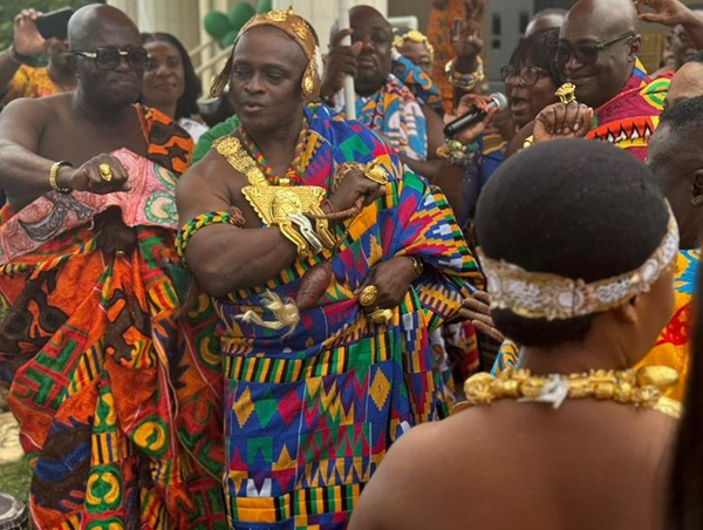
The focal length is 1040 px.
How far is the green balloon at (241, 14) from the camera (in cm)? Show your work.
Edge pixels: (231, 24), (251, 4)
Real size ~ 31.3 cm
Size in pixels = sqrt((251 - 231)**2 + (24 - 4)**2) = 28 px
Distance from the camera = focal length * real size / size in pixels = 1040 * 31.3 / 28 = 1162.6 cm
